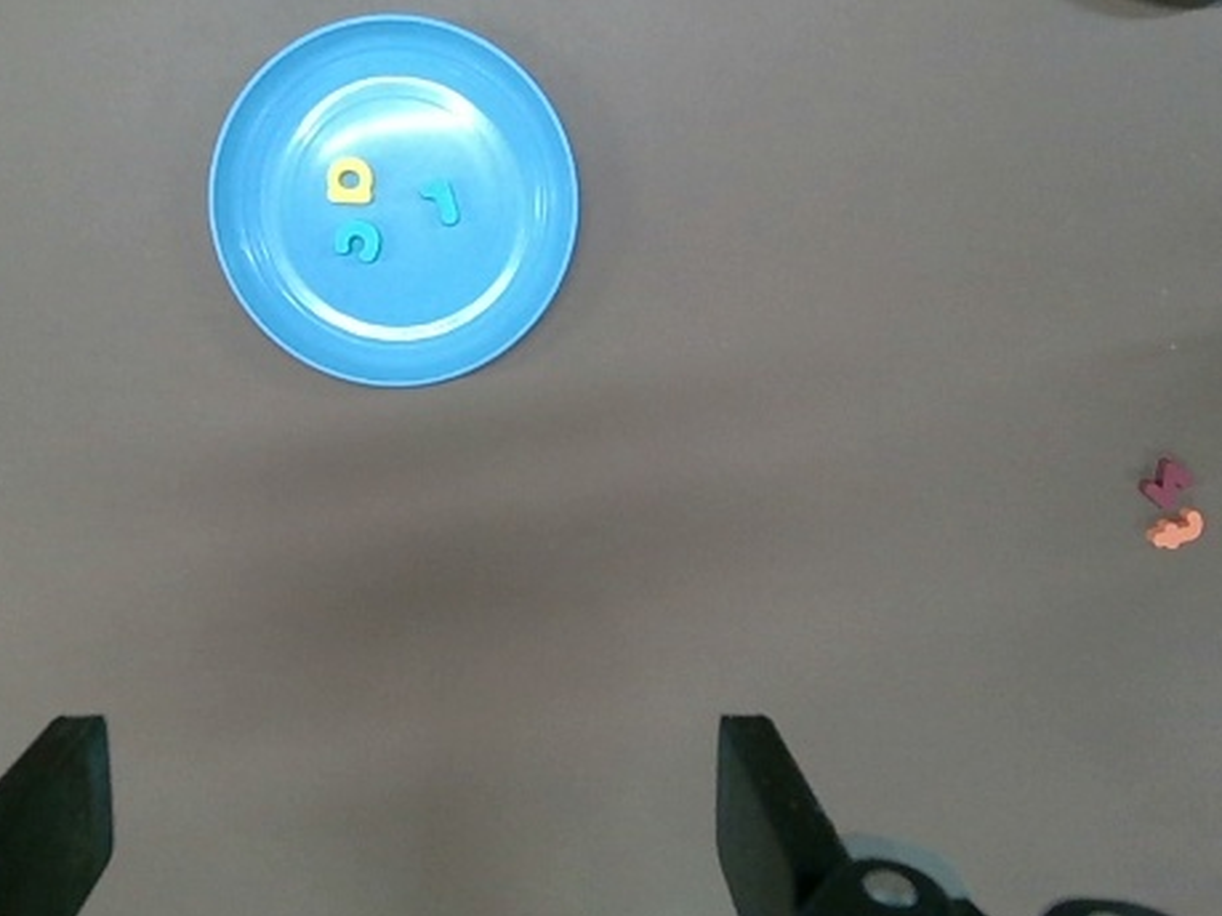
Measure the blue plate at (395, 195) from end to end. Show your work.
True size: about 19.7 cm
Opposite edges: (394, 17), (394, 384)
Size in the image = 384 - 17 = 367 px
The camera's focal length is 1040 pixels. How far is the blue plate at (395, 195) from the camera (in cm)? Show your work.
Depth = focal length * true size / size in the image = 1040 * 19.7 / 367 = 55.8 cm
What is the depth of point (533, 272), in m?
0.570
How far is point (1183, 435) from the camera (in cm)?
61.1
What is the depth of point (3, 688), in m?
0.616
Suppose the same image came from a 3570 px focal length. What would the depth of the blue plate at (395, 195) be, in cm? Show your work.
Depth = focal length * true size / size in the image = 3570 * 19.7 / 367 = 191.6 cm
